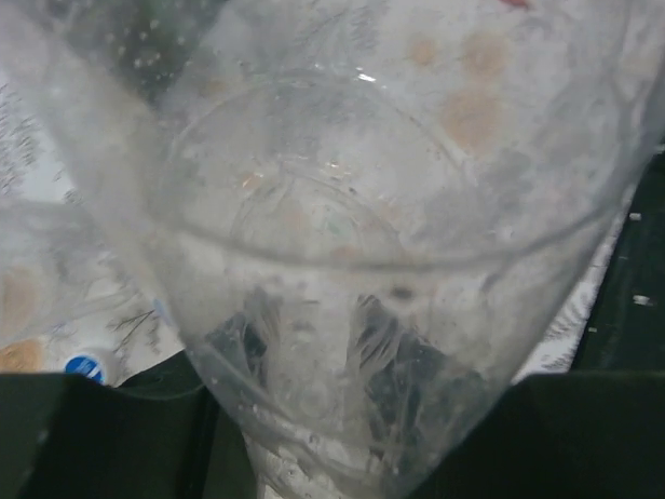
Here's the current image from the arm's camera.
### Estimate the distance from the camera to the point at (581, 161). I need it in centimetres. Format: JSON
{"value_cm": 26.5}

### Where along the depth axis is the point at (609, 34), counting from the camera? I need it in centimetres. Format: JSON
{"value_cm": 26.5}

### what is distance between the point at (609, 34) and the point at (109, 237)
I need it in centimetres. Format: JSON
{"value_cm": 33.7}

### If you measured straight from the point at (22, 280) to the point at (581, 161) with a ruler, what would you get? I need it in centimetres. Format: JSON
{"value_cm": 36.1}

### What's the z-distance of the point at (214, 132) from the camera? I need it in centimetres. Format: JSON
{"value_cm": 26.4}

### The point at (133, 245) — depth? I need it in centimetres. Format: JSON
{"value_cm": 25.9}

### how far away is the point at (22, 280) from the camera in this shot
I need it in centimetres. Format: JSON
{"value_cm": 26.2}

### What depth would a depth sensor at the camera report for the point at (109, 237)? I need it in centimetres. Format: JSON
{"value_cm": 26.2}

